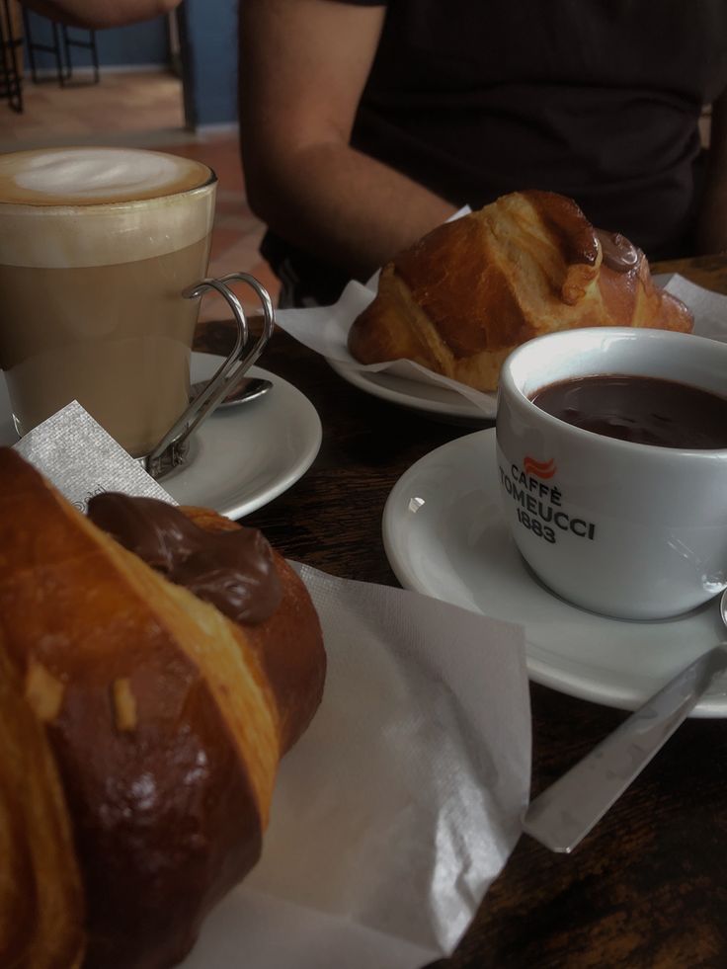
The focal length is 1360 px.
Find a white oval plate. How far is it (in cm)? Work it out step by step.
Position in the image: (415, 395)
Edge pixels: (326, 360), (494, 419)
Span in the image = √((494 - 326)² + (419 - 360)²) = 178 px
Real span ≈ 7.3 cm
Distance = focal length · real span / span in the image = 1360 · 7.3 / 178 = 55.8 cm
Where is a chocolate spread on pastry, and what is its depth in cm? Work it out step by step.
Position in the image: (195, 553)
Edge pixels: (92, 500), (280, 599)
Span in the image = √((280 - 92)² + (599 - 500)²) = 212 px
Real span ≈ 5.3 cm
Distance = focal length · real span / span in the image = 1360 · 5.3 / 212 = 34.0 cm
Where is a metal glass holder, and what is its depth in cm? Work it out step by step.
Position in the image: (221, 377)
Edge pixels: (162, 476), (257, 281)
Span in the image = √((257 - 162)² + (476 - 281)²) = 217 px
Real span ≈ 7.9 cm
Distance = focal length · real span / span in the image = 1360 · 7.9 / 217 = 49.5 cm
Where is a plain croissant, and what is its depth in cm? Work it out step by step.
Position in the image: (506, 288)
Edge pixels: (355, 321), (645, 262)
Span in the image = √((645 - 355)² + (321 - 262)²) = 296 px
Real span ≈ 12.5 cm
Distance = focal length · real span / span in the image = 1360 · 12.5 / 296 = 57.4 cm
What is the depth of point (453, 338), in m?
0.57
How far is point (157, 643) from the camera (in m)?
0.32
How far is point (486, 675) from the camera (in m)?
0.37
